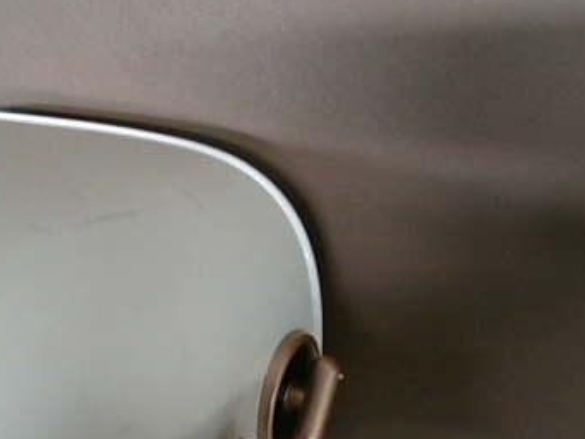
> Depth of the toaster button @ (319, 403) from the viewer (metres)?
0.211
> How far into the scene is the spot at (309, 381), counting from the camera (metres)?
0.214
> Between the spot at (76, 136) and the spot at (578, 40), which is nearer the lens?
spot at (578, 40)
